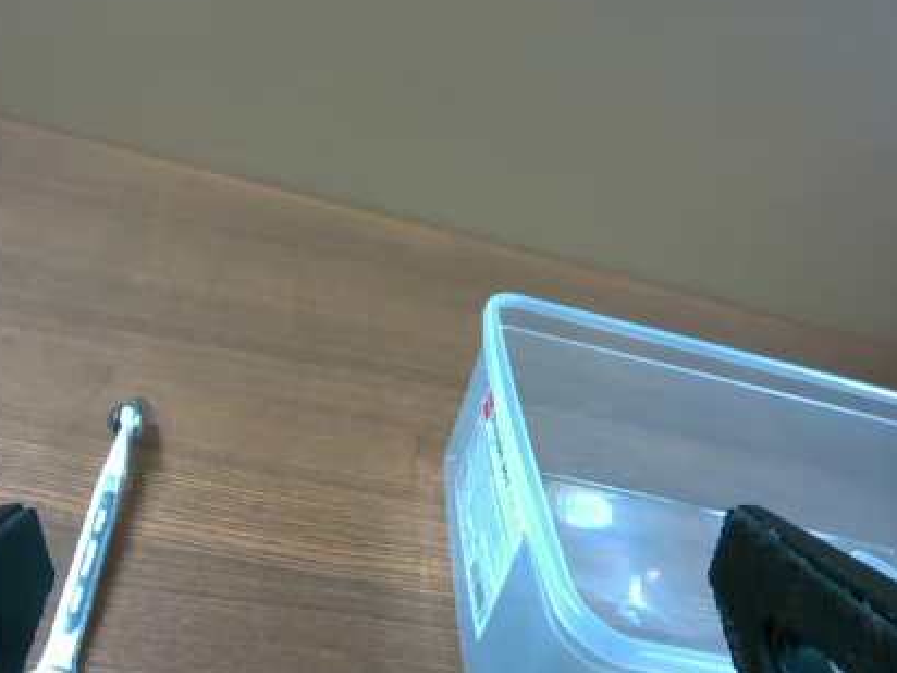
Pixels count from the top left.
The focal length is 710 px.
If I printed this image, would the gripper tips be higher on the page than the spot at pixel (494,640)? Yes.
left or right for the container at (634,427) My answer: right.
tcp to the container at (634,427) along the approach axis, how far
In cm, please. The container at (634,427) is 23.2 centimeters ahead.
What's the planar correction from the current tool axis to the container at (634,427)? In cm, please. Shift 13.0 centimeters right and 15.7 centimeters down.
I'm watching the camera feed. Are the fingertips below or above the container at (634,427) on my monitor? In the 2D image, the fingertips are below the container at (634,427).
